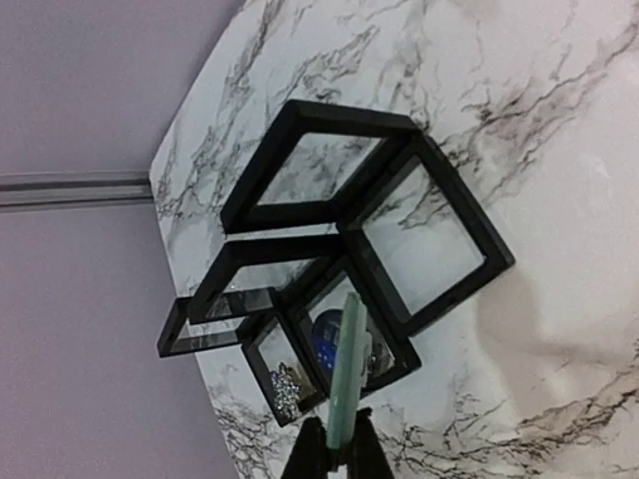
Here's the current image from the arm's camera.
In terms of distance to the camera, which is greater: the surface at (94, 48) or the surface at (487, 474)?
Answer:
the surface at (94, 48)
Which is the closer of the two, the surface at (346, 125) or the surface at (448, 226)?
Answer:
the surface at (346, 125)
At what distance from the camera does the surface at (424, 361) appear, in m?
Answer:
0.20 m
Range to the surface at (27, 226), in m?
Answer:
0.40 m
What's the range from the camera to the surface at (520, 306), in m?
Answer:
0.16 m
